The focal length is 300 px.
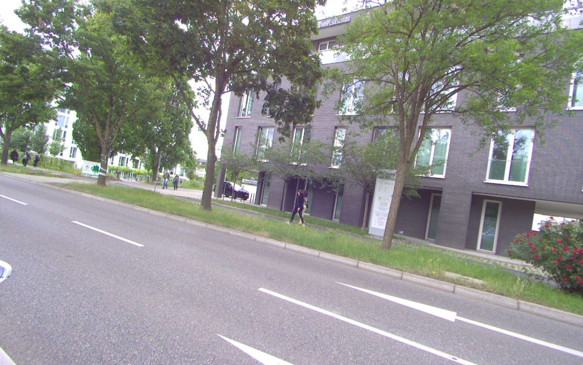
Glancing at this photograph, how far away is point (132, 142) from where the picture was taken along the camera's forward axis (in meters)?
31.1

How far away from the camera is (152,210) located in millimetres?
10994

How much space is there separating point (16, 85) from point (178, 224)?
13.0 meters

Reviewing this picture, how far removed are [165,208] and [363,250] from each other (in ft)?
26.2

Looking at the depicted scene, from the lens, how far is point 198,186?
40.3 meters

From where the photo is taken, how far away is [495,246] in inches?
620

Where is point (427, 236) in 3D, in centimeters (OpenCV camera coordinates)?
(794, 259, 1771)

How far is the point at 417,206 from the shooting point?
17.9m

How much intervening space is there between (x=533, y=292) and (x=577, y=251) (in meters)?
1.23

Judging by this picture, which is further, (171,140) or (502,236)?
(171,140)

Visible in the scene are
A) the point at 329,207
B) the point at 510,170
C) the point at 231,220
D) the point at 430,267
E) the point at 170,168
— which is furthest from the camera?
the point at 170,168

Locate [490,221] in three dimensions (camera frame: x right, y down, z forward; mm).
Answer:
(10562, 1595, 16001)

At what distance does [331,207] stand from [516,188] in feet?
35.0

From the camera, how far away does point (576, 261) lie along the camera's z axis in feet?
19.7

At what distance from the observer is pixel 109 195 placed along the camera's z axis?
1353cm

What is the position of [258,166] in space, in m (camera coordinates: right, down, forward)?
(-2.00, -1.35, 17.59)

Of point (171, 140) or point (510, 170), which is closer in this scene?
point (510, 170)

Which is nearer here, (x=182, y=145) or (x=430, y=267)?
(x=430, y=267)

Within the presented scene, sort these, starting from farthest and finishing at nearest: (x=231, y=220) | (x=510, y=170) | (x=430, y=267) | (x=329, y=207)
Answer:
(x=329, y=207) > (x=510, y=170) > (x=231, y=220) > (x=430, y=267)

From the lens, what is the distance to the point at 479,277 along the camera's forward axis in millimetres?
7029

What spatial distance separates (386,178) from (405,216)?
605cm

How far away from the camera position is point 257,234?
8.69m

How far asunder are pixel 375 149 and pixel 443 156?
4202mm
